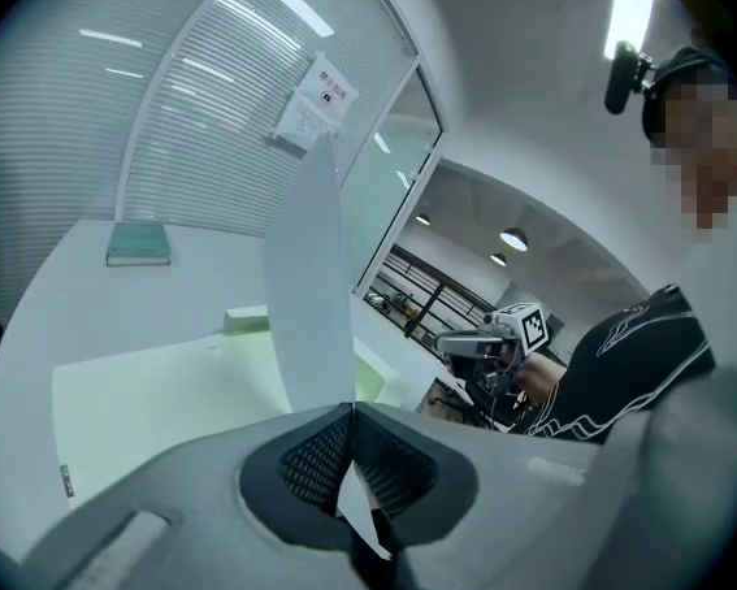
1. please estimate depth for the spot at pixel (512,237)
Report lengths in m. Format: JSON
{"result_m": 2.973}
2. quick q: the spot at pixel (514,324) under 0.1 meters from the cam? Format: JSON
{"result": false}
